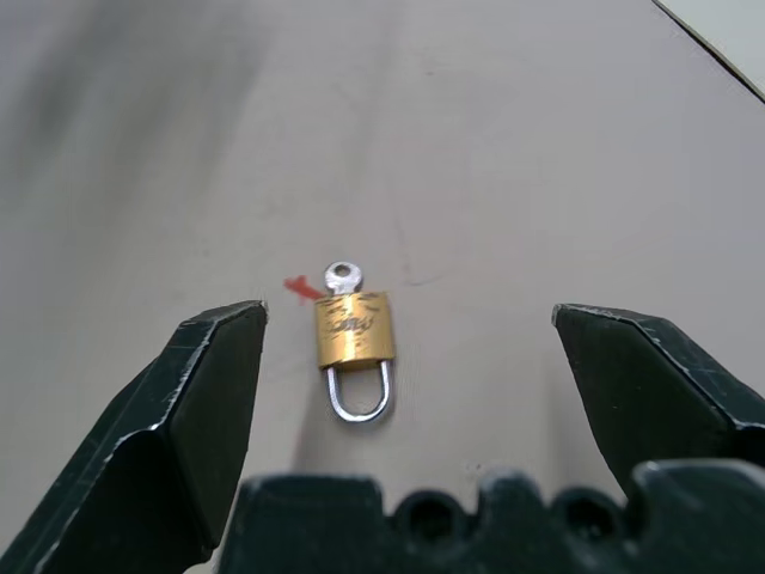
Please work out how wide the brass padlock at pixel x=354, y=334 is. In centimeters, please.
Maybe 2.2cm.
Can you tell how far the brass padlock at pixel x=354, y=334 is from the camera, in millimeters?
140mm from the camera.
